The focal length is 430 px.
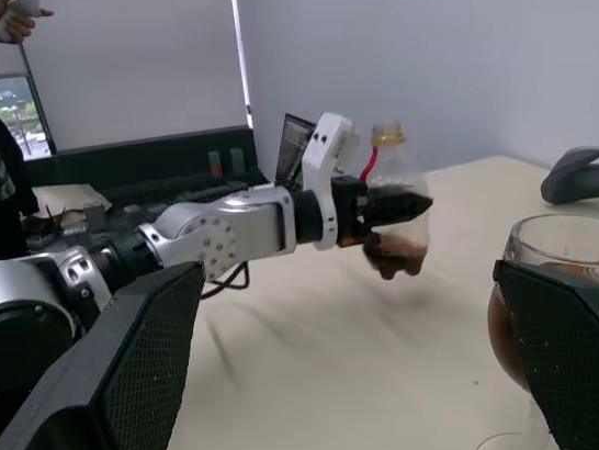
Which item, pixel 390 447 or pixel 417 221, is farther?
pixel 417 221

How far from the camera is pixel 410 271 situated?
1.423 ft

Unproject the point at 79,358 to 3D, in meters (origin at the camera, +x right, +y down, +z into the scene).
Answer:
(-0.031, 0.019, 0.063)

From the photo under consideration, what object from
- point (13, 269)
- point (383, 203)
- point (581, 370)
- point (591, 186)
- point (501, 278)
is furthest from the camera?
point (591, 186)

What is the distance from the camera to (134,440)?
0.215ft

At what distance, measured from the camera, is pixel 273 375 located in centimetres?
38.1

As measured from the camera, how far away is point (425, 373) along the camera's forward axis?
363mm

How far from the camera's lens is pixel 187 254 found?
326 millimetres

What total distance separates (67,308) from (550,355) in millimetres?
291

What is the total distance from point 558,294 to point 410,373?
0.310 meters

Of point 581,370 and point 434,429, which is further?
point 434,429

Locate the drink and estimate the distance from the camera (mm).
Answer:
(398, 258), 424 mm

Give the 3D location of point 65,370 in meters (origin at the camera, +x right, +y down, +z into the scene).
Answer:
(-0.033, 0.020, 0.061)

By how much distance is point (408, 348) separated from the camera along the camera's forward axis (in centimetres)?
39.4

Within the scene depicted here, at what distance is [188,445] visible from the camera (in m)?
0.323

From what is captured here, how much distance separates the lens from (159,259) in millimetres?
317

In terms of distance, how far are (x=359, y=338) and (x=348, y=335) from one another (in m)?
0.012

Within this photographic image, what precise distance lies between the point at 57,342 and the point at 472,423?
0.284 metres
